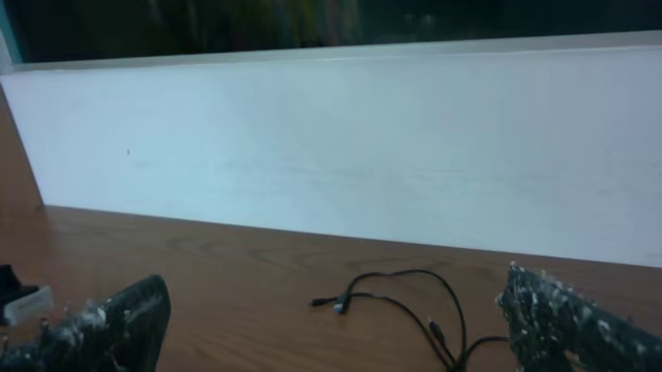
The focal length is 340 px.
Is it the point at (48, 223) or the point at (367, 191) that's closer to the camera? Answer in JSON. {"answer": "point at (367, 191)"}
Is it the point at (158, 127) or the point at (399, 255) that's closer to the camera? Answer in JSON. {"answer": "point at (399, 255)"}
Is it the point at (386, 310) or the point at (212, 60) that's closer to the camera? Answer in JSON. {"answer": "point at (386, 310)"}
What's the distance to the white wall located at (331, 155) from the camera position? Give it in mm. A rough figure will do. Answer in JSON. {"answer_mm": 625}
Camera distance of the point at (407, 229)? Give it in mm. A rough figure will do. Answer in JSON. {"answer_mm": 630}
